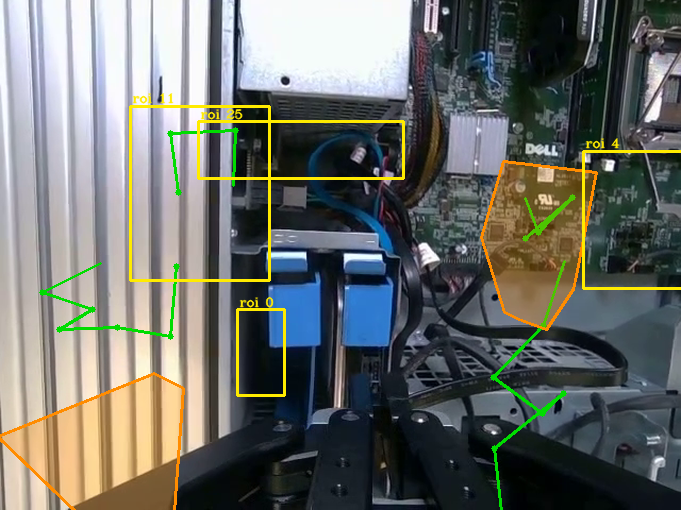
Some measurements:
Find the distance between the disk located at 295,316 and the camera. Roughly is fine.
170 mm
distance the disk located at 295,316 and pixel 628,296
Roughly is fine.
316 mm
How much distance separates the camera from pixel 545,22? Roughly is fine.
262 mm
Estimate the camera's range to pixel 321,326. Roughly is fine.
183 mm
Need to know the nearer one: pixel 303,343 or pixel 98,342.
pixel 303,343
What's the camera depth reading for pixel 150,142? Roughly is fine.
304 mm
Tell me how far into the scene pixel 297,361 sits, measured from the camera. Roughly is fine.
305 mm
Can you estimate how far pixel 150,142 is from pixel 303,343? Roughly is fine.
217 mm
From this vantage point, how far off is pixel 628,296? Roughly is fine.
350 mm
